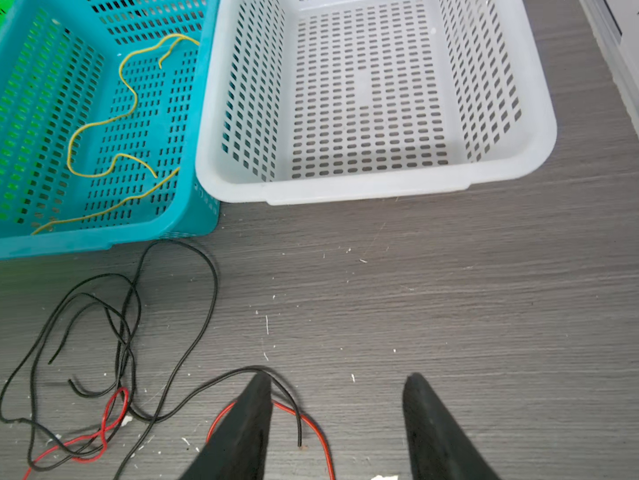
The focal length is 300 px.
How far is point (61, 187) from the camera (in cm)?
35.8
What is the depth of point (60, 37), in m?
0.38
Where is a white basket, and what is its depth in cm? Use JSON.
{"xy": [377, 90], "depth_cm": 35.1}
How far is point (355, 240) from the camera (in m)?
0.30
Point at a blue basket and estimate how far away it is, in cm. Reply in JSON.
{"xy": [101, 3], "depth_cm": 39.0}
